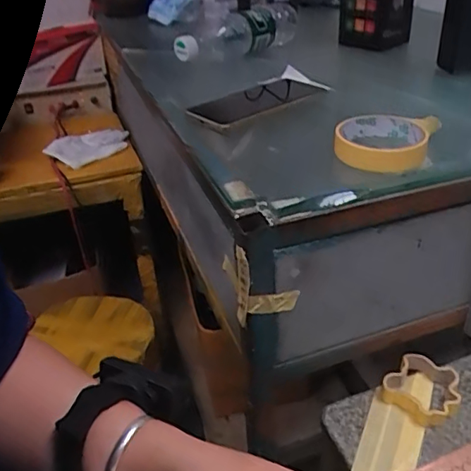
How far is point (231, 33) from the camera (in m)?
0.766
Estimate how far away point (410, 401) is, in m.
0.544
